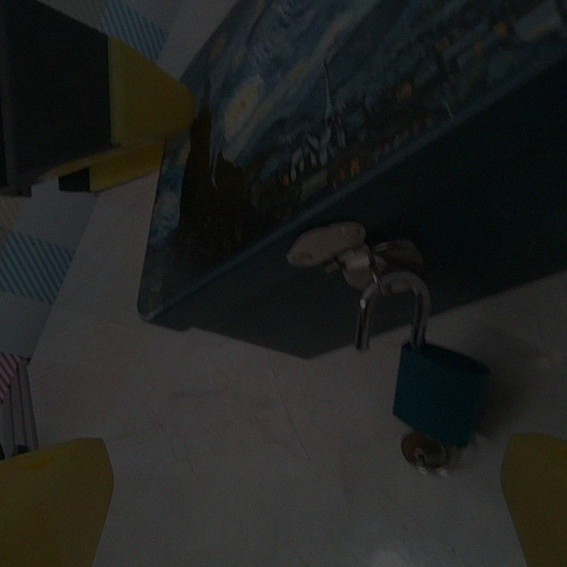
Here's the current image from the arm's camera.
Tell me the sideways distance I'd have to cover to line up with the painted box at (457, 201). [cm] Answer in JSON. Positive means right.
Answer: {"right_cm": 3.4}
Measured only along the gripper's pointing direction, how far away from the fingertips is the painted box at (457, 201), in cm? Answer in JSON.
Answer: {"result_cm": 3.3}
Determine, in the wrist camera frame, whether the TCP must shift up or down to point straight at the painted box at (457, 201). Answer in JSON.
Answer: {"result": "up"}
